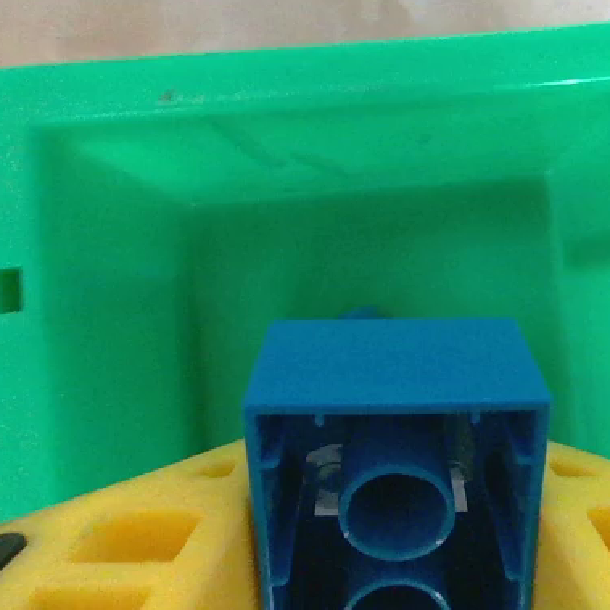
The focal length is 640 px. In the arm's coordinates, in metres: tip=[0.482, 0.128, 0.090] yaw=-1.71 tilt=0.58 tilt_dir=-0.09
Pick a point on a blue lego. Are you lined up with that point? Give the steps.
Blue lego: pixel (398, 432)
Where the gripper would land: (394, 469)
Gap right in the picture ~ 0.002 m
Gap up in the picture ~ 0.009 m
Picture right, in the arm's axes = (cos(yaw), sin(yaw)) = (cos(-1.71), sin(-1.71)) = (-0.139, -0.990)
Picture up, in the arm's axes = (-sin(yaw), cos(yaw)) = (0.990, -0.139)
Move = gap right * picture right + gap up * picture up = 0.002 * (-0.139, -0.990) + 0.009 * (0.990, -0.139) = (0.009, -0.003) m
New position = tip + move = (0.482, 0.128) + (0.009, -0.003) = (0.491, 0.125) m
Distance to move = sqrt(0.009**2 + (-0.003)**2) = 0.009 m
Lined up (within 0.02 m)? 0.009 < 0.02, so yes
